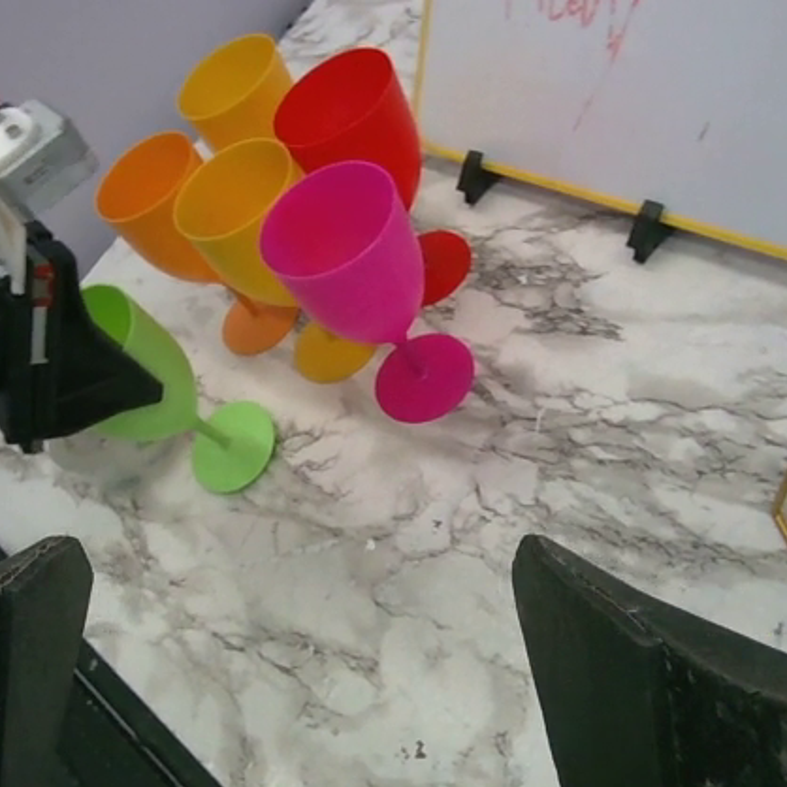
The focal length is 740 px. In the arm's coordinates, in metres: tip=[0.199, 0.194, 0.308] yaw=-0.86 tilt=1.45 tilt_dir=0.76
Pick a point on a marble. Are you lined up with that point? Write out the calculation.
Marble: at (313, 626)
Where the gripper would land, going straight down: (561, 776)
Error right in the picture ≈ -0.140 m
Error up in the picture ≈ 0.103 m
Picture right, in the arm's axes = (cos(yaw), sin(yaw)) = (cos(-0.86), sin(-0.86)) = (0.652, -0.758)
Picture up, in the arm's axes = (-sin(yaw), cos(yaw)) = (0.758, 0.652)
Move = error right · picture right + error up · picture up = -0.140 · (0.652, -0.758) + 0.103 · (0.758, 0.652) = (-0.013, 0.173) m
Goal = tip + move = (0.199, 0.194) + (-0.013, 0.173) = (0.186, 0.367) m
Distance to move = √((-0.013)² + 0.173²) = 0.173 m
Lined up (within 0.02 m)? 0.173 ≥ 0.02, so no
